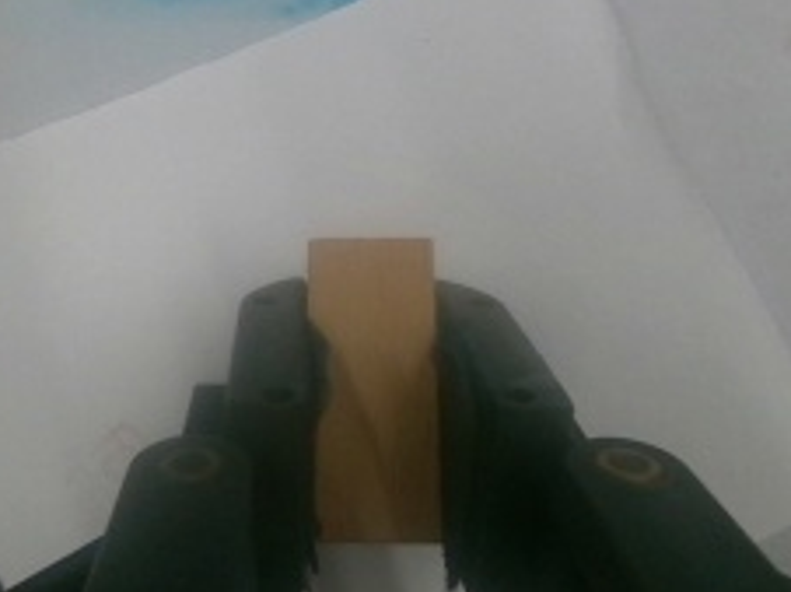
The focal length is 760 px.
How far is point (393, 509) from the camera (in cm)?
8.7
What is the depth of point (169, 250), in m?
0.114
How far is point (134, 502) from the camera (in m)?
0.067
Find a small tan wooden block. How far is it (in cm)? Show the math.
Location: (372, 317)
Opposite edges: (370, 238), (377, 540)
Size in pixels = √((377 − 370)² + (540 − 238)²) = 302 px
Actual size ≈ 3.5 cm
Depth = focal length × actual size ÷ size in pixels = 760 × 3.5 ÷ 302 = 8.8 cm
